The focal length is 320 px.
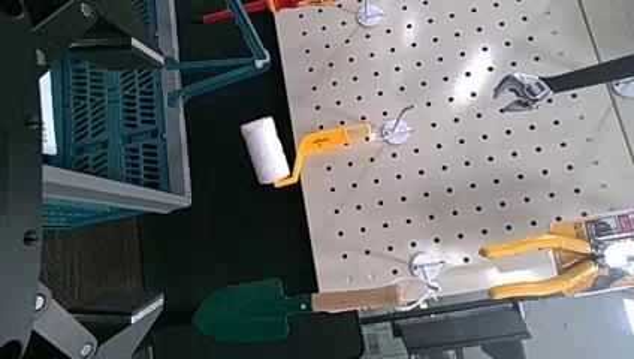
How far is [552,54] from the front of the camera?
40.9 cm

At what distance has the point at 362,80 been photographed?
441 millimetres

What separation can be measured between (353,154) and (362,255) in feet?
0.427

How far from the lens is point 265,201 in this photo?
45.1cm

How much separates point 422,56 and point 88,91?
425 mm

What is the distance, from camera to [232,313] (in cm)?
33.9

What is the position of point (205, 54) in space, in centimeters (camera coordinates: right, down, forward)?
(-17.4, -19.7, 49.8)

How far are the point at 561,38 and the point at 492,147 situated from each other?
16.9 cm

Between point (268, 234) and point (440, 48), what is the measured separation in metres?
0.342

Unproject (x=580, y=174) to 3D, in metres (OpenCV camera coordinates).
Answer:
(0.315, -0.009, 0.385)

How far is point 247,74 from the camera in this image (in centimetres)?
36.6

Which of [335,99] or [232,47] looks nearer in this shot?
[335,99]

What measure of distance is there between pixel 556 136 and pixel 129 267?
59.0 cm

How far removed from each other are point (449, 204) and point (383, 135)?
0.394 feet

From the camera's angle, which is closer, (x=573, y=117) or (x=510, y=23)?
(x=573, y=117)

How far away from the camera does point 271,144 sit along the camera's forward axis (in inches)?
15.89

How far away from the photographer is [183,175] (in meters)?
0.356

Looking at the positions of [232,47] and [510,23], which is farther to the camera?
[232,47]

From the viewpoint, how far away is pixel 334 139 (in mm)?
415

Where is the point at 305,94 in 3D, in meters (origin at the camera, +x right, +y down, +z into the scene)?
(-0.018, -0.121, 0.451)

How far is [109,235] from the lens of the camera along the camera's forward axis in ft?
1.416
